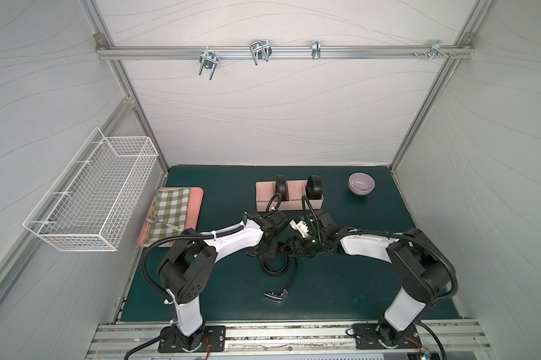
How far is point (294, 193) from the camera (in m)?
1.123
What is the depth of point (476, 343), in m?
0.749
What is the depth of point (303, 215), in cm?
86.1
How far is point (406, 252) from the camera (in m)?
0.495
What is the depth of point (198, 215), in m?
1.047
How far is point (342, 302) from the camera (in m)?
0.826
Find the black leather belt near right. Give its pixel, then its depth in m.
(280, 187), 0.985 m
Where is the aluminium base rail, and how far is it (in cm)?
(119, 338), 76.1 cm
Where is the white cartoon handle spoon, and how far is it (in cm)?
(152, 219), 100.1 cm
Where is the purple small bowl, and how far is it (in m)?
(359, 183), 1.138 m
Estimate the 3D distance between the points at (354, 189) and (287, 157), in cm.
36.6
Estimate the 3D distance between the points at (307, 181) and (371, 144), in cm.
38.9
